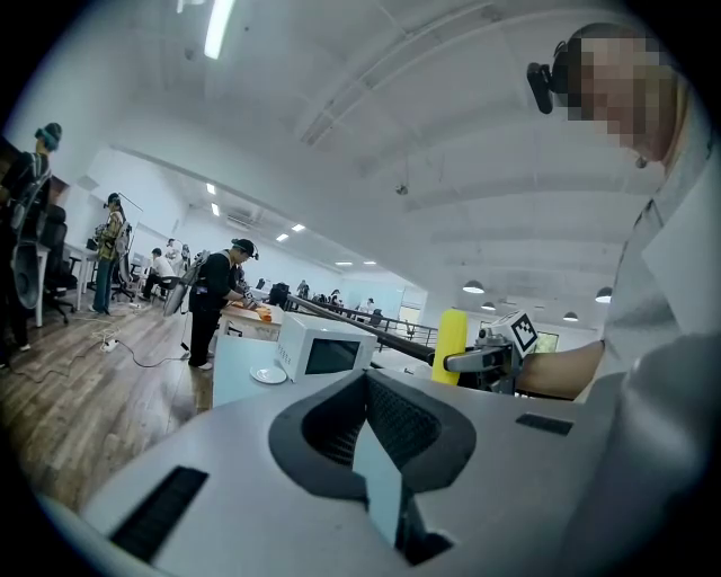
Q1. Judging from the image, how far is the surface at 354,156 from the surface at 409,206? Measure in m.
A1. About 1.62 metres

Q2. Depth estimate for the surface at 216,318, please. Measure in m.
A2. About 1.40 metres

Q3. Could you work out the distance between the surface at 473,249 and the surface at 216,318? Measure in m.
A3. About 5.56 metres

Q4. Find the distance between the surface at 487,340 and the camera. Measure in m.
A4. About 0.25 metres

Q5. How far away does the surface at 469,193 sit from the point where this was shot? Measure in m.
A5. About 2.68 metres

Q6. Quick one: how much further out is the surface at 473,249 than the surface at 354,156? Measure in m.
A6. About 1.65 metres

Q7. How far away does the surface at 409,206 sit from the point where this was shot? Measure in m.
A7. About 3.54 metres

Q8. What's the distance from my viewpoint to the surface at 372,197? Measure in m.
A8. About 3.32 metres

